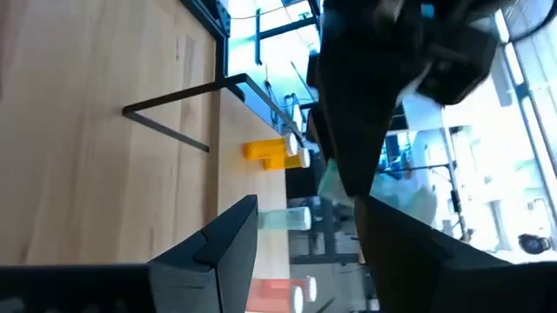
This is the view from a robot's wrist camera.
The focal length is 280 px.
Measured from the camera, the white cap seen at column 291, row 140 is 0.327m away.
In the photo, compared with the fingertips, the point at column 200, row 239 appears lower.
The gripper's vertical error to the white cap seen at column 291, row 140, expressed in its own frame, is 0.041m down.
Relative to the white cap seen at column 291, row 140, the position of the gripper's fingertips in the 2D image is lower.
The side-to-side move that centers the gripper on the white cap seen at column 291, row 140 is 0.003m to the left.
